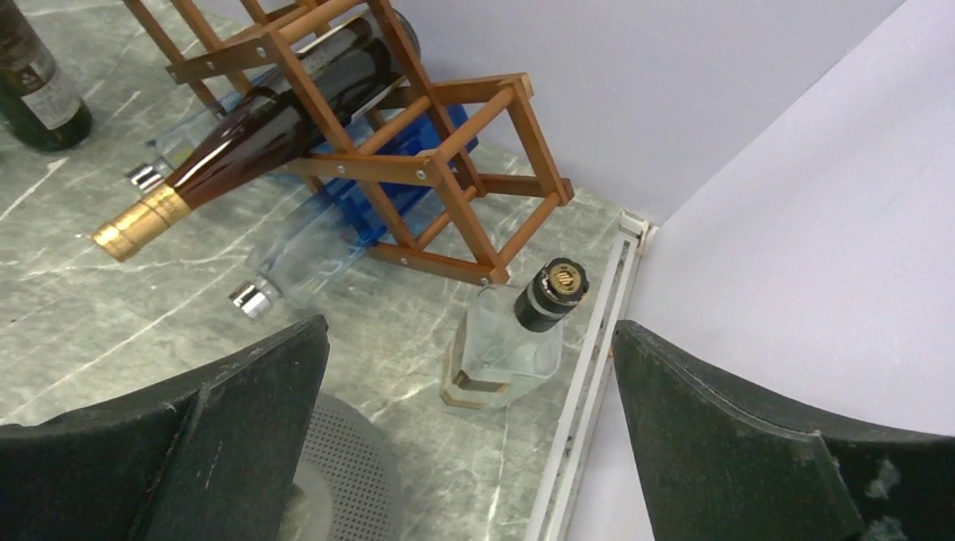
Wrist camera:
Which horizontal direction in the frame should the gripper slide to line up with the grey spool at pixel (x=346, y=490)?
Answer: Left.
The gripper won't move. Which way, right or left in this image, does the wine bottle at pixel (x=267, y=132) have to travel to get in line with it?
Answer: Right.
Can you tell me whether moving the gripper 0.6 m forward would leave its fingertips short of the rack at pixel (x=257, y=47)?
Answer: Nope.
